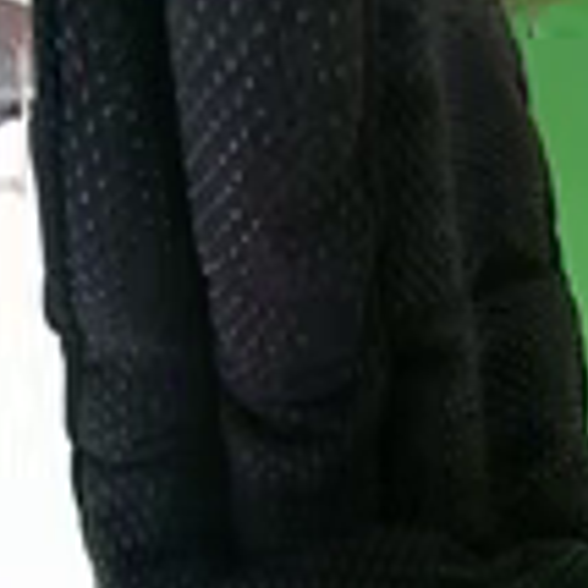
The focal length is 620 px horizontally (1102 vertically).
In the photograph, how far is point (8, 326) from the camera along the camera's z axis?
120.98 inches

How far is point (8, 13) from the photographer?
0.25 meters

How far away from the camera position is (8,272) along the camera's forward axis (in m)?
3.06

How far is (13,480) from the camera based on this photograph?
10.226ft

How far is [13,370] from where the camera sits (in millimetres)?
3107

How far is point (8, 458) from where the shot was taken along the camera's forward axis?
3.13 meters

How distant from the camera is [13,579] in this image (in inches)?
122.93

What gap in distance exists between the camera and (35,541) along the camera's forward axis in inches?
120.64

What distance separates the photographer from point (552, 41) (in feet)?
3.62
